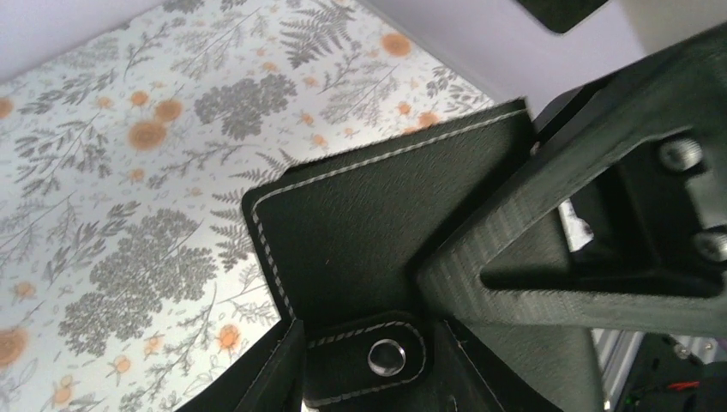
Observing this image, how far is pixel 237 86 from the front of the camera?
0.479 metres

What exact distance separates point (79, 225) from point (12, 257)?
0.195 ft

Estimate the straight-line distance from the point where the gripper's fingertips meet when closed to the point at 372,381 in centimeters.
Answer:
1.2

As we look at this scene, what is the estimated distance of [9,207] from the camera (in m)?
0.370

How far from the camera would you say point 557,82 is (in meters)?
0.529

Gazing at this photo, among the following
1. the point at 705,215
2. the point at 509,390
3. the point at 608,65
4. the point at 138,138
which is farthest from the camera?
the point at 608,65

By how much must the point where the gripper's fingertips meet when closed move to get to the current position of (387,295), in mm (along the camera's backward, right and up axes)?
(-6, 4, 10)

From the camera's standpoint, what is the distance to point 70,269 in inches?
14.05

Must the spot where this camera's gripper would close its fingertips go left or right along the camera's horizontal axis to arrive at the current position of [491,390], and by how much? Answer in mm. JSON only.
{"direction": "right", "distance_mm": 19}

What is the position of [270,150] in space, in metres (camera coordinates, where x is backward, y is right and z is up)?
(-0.450, -0.115, 0.066)

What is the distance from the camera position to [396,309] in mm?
102

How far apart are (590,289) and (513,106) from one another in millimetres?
50

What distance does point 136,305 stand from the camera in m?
0.355

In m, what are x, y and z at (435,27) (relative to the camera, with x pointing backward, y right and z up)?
(-0.590, 0.112, 0.284)

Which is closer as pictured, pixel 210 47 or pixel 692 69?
pixel 692 69

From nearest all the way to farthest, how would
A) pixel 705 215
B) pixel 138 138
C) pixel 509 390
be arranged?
pixel 509 390
pixel 705 215
pixel 138 138

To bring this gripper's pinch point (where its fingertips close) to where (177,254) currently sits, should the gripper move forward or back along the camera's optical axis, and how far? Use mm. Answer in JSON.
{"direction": "forward", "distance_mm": 286}

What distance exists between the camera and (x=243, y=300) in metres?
0.373

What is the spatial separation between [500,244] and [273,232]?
0.192ft

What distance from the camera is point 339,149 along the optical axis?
0.467 metres

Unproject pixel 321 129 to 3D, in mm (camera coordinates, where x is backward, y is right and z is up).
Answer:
(-475, -56, 97)

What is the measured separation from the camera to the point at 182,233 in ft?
1.279

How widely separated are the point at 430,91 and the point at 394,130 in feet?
0.311

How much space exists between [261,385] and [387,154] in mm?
61

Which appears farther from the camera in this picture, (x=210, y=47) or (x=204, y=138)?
(x=210, y=47)

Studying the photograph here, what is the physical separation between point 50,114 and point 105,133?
0.212 ft

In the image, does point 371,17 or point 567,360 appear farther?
point 371,17
